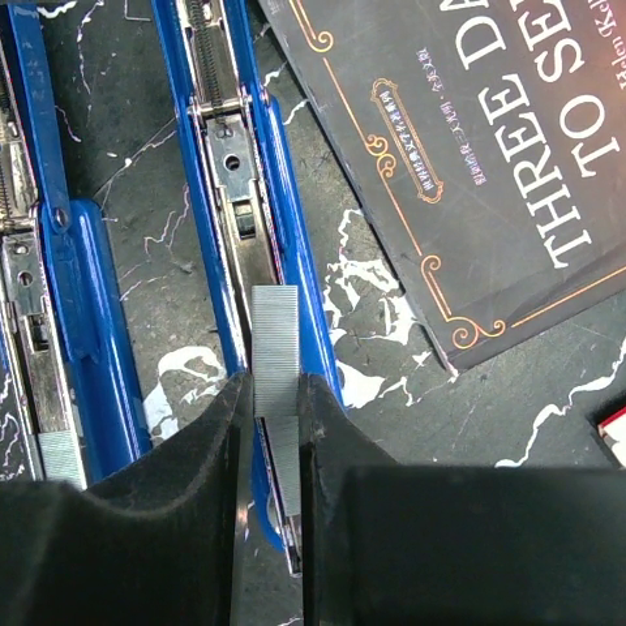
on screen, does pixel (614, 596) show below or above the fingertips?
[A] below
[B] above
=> A
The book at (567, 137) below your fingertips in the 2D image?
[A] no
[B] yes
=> A
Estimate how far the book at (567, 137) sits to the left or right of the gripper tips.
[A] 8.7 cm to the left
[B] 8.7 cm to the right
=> B
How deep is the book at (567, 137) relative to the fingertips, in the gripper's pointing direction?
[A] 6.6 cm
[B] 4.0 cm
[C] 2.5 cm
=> A
